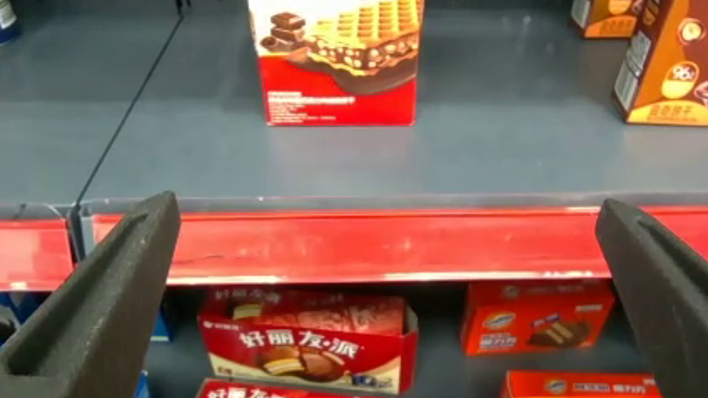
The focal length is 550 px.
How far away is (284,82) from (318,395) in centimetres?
32.8

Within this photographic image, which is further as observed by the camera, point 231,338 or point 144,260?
point 231,338

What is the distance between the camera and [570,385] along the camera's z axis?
1.891ft

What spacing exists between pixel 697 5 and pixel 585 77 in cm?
11.5

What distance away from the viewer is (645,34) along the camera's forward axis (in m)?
0.352

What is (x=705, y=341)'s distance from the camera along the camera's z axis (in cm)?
8.5

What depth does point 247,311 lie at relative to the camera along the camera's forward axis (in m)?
0.613

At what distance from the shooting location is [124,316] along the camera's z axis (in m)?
0.091

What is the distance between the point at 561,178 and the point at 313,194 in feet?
0.505

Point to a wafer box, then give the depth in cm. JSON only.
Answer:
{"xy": [329, 20], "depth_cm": 35.3}

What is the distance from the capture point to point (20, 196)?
340 millimetres

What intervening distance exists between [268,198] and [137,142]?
0.396 ft

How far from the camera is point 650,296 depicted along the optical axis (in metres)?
0.101

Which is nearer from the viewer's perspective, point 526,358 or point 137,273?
point 137,273

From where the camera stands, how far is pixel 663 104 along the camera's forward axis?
365mm

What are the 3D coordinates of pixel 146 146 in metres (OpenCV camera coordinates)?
(-0.146, -0.037, 0.383)

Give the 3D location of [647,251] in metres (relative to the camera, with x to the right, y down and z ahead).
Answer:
(0.056, 0.010, 0.102)
